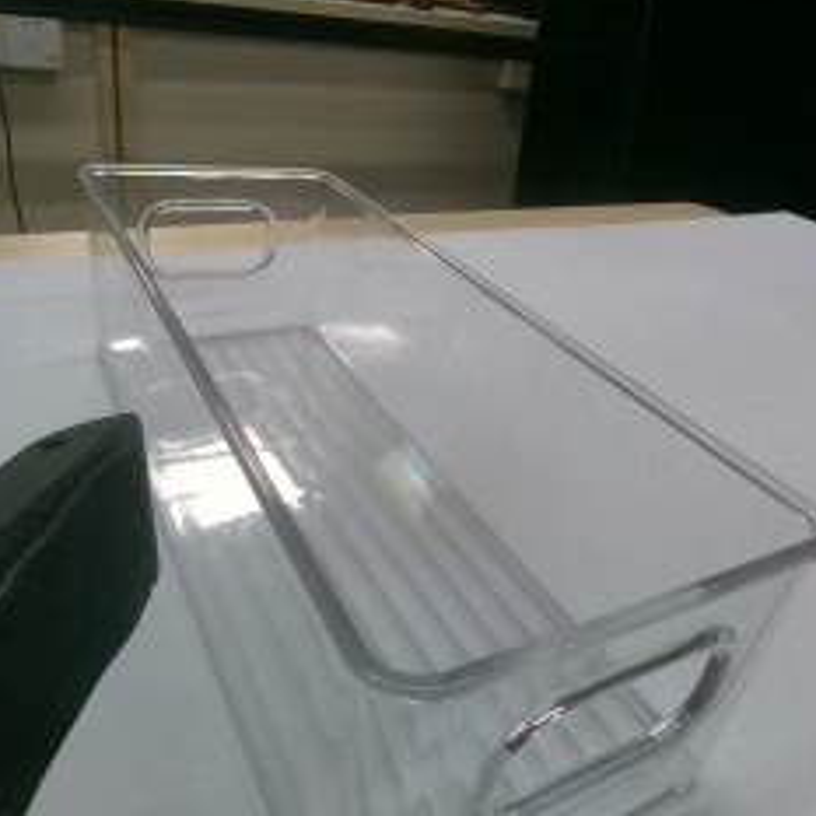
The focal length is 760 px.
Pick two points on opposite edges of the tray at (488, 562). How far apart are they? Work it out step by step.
Physical span ≈ 13.0 cm
Edge pixels: (232, 708), (508, 298)
Apparent span = √((508 − 232)² + (708 − 298)²) = 494 px
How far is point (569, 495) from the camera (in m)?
0.207
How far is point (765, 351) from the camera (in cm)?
41.6
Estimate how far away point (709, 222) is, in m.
0.649
